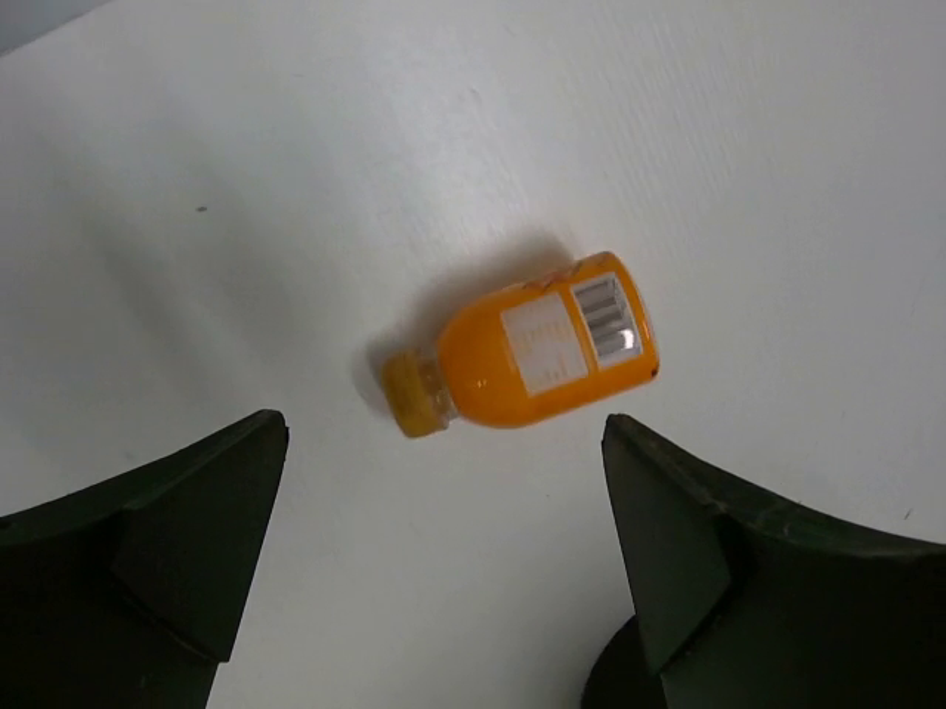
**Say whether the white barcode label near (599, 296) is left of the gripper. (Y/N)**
N.

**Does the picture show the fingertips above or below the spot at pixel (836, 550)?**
Above.

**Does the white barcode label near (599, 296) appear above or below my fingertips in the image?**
Above.

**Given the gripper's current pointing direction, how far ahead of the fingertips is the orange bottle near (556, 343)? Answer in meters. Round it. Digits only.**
0.08

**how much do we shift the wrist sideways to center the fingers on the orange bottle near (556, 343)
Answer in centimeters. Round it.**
right: 4

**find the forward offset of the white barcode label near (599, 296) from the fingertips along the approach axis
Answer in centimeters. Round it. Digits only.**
10

